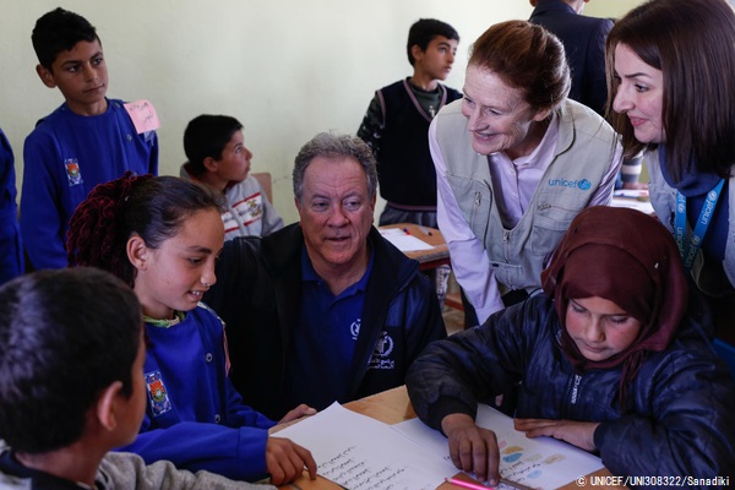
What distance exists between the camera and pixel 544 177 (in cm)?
204

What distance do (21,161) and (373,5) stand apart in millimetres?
2413

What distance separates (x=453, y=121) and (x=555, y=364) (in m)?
0.87

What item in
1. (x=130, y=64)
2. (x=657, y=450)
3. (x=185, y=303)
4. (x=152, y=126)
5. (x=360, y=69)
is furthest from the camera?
(x=360, y=69)

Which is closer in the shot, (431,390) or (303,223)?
(431,390)

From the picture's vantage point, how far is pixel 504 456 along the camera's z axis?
1399mm

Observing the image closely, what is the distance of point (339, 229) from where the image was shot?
6.26ft

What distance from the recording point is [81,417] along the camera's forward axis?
0.89 m

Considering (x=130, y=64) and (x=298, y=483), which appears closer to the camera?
(x=298, y=483)

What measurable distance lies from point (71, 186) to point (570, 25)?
2150 mm

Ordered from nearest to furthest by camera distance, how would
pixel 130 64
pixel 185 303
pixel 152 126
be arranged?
1. pixel 185 303
2. pixel 152 126
3. pixel 130 64

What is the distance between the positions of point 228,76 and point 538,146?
256 cm

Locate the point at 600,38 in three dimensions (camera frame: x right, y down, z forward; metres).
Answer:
(0.98, -0.87, 3.11)

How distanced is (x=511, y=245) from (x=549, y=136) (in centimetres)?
33

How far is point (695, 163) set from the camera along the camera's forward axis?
5.33ft

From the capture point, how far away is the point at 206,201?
1.62 m

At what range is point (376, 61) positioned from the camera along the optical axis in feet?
16.1

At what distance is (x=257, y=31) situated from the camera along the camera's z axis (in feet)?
13.9

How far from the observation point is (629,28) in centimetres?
162

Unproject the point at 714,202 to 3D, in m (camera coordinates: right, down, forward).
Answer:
(0.78, -0.10, 1.67)

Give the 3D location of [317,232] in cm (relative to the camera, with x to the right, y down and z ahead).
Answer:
(-13, -3, 193)

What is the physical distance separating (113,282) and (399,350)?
1127 millimetres
